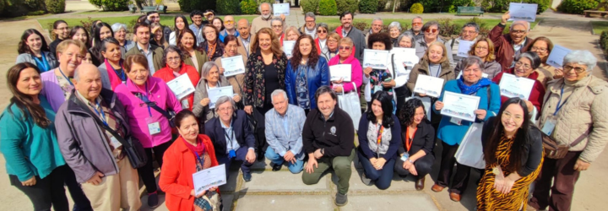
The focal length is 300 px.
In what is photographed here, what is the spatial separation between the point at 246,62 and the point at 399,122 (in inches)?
115

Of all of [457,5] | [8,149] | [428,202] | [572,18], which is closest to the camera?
[8,149]

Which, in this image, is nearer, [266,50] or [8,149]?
[8,149]

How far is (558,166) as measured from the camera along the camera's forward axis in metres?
3.81

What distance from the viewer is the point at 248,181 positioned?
4.88m

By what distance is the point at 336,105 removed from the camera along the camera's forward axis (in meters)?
4.60

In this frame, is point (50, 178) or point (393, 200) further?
point (393, 200)

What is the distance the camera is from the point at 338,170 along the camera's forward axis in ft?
14.3

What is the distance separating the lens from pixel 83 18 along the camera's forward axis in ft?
83.4

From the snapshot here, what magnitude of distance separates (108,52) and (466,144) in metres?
5.19

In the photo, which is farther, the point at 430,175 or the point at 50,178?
the point at 430,175

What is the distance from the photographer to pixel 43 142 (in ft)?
10.5

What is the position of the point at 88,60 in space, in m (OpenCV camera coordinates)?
(-3.28, -0.69, 4.59)

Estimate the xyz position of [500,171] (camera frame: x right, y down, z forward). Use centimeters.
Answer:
(244, 82, 375)

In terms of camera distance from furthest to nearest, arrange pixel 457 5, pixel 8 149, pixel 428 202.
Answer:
1. pixel 457 5
2. pixel 428 202
3. pixel 8 149

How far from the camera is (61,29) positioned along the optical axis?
5.71 m

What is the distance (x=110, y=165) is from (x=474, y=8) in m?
30.7

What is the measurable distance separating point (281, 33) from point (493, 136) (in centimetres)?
478

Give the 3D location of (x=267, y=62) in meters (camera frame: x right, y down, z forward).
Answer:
(-0.63, -0.73, 5.20)

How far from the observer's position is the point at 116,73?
439 cm

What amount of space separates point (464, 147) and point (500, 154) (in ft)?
1.70

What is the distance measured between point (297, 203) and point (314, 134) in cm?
105

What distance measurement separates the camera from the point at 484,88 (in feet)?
13.7
